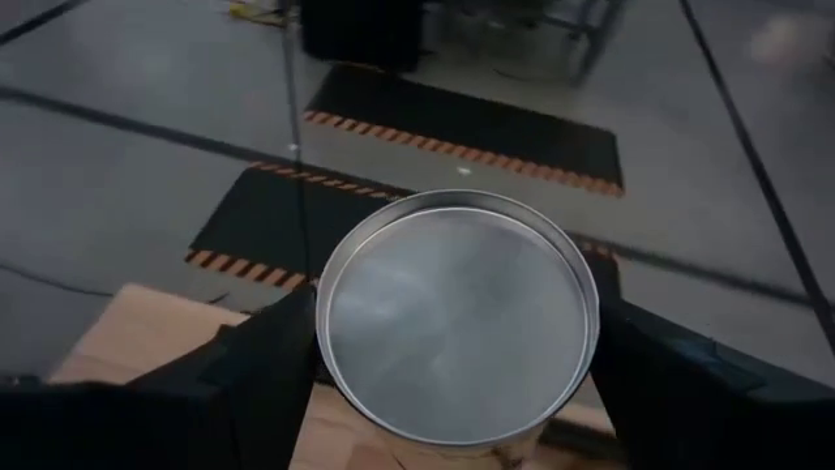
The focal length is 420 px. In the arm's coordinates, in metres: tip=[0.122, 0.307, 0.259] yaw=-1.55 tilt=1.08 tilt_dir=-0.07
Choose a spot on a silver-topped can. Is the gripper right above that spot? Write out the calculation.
Silver-topped can: at (455, 320)
Going straight down, the gripper lands at: (459, 312)
Offset right in the image ≈ -0.002 m
Offset up in the image ≈ -0.006 m
Image right, in the arm's axes = (cos(yaw), sin(yaw)) = (cos(-1.55), sin(-1.55)) = (0.021, -1.000)
Image up, in the arm's axes = (-sin(yaw), cos(yaw)) = (1.000, 0.021)
Move = offset right * image right + offset up * image up = -0.002 * (0.021, -1.000) + (-0.006) * (1.000, 0.021) = (-0.006, 0.002) m
Goal = tip + move = (0.122, 0.307) + (-0.006, 0.002) = (0.116, 0.309) m
Distance to move = sqrt((-0.006)^2 + 0.002^2) = 0.006 m
Lined up (within 0.02 m)? 0.006 < 0.02, so yes
